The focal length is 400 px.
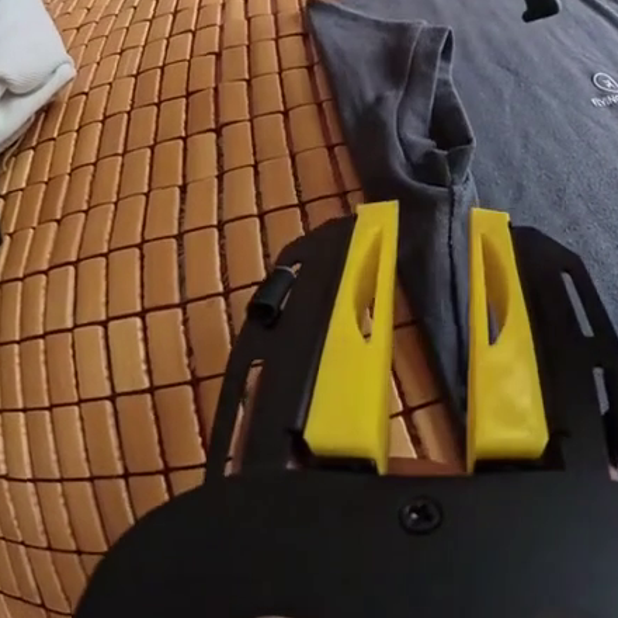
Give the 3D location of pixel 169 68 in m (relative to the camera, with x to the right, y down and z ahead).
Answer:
(-0.141, -0.201, 0.311)

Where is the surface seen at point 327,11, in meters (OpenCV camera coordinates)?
(0.000, -0.269, 0.300)

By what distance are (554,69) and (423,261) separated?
23.8cm

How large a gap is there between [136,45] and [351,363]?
408 mm

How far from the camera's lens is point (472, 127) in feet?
0.81

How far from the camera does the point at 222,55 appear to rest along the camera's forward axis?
30.5 cm

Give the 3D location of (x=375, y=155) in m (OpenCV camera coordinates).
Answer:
(0.041, -0.099, 0.241)

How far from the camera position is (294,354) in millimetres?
84

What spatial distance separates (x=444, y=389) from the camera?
0.670 ft

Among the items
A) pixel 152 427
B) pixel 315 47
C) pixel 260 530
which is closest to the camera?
pixel 260 530

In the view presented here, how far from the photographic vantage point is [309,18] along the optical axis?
0.985ft

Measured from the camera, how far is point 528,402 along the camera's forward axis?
6.5 centimetres

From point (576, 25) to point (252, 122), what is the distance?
1.170ft

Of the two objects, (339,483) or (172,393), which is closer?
(339,483)

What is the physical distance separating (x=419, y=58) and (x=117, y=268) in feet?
0.89

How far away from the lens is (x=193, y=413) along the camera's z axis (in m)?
0.23

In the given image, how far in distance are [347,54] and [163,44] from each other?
0.619 feet

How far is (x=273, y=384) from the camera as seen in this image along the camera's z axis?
81 millimetres

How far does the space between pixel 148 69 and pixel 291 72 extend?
14.4 cm

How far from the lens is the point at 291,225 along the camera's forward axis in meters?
0.24

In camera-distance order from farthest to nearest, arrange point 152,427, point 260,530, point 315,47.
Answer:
1. point 315,47
2. point 152,427
3. point 260,530

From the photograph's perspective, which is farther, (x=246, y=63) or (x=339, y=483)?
(x=246, y=63)
